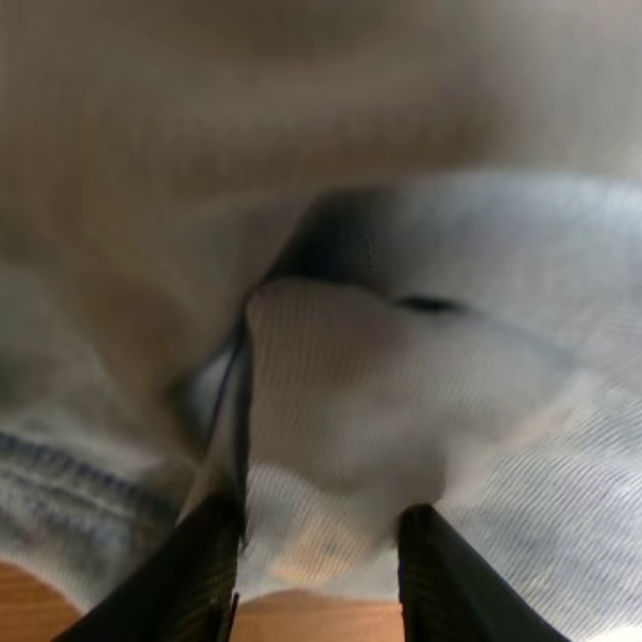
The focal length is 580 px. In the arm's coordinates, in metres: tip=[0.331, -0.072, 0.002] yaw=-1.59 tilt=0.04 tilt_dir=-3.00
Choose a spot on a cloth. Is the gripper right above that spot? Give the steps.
Cloth: pixel (521, 205)
Where the gripper would land: (316, 527)
Error right in the image ~ 0.026 m
Error up in the image ~ 0.053 m
Image right, in the arm's axes = (cos(yaw), sin(yaw)) = (cos(-1.59), sin(-1.59)) = (-0.019, -1.000)
Image up, in the arm's axes = (-sin(yaw), cos(yaw)) = (1.000, -0.019)
Move = error right * image right + error up * image up = 0.026 * (-0.019, -1.000) + 0.053 * (1.000, -0.019) = (0.053, -0.027) m
Goal = tip + move = (0.331, -0.072) + (0.053, -0.027) = (0.384, -0.099) m
Length of the move = sqrt(0.053**2 + (-0.027)**2) = 0.059 m
Lined up (within 0.02 m)? 0.059 >= 0.02, so no
